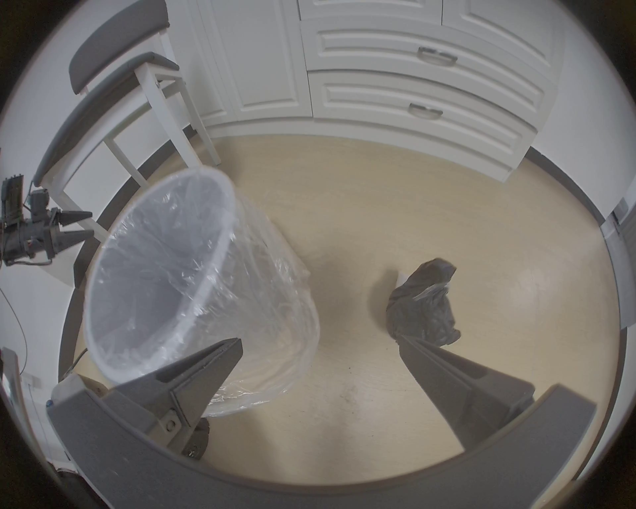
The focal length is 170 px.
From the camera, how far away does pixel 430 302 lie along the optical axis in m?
0.154

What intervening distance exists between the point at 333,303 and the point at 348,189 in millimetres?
309

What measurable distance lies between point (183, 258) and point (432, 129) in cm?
76.1

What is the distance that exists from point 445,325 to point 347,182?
43.2 cm

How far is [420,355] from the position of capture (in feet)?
0.230

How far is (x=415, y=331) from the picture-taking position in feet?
0.547

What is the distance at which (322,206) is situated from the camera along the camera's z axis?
43.4cm

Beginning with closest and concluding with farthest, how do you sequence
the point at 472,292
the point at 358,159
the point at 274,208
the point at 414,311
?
the point at 414,311
the point at 472,292
the point at 274,208
the point at 358,159

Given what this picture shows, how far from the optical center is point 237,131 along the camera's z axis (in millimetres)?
728

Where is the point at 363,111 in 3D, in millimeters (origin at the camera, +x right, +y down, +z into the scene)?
(161, -502, 482)

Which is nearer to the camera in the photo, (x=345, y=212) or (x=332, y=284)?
(x=332, y=284)

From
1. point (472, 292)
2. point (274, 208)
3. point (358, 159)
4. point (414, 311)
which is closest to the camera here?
point (414, 311)

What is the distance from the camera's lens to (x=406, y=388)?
22.7cm

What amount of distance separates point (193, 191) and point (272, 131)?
737 millimetres

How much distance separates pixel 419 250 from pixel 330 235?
0.204m

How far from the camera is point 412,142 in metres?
0.513

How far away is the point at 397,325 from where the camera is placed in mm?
196

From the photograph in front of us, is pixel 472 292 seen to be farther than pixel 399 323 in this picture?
Yes

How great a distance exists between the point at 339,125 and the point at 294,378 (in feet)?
2.601

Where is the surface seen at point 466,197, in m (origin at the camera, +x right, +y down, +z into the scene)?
(0.459, -0.179, 0.410)

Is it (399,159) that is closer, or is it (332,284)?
(332,284)

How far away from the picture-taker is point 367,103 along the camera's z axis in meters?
0.451

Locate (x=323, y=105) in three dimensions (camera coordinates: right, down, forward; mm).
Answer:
(25, -550, 507)
